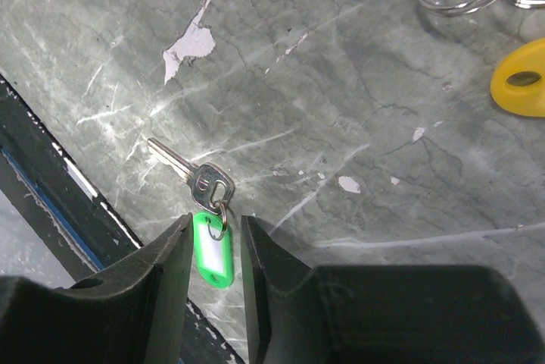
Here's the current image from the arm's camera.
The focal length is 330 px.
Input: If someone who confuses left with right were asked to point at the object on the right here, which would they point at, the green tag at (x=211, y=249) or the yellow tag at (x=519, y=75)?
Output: the green tag
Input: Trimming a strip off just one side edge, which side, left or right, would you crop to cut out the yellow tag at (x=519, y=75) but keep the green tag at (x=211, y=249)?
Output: right
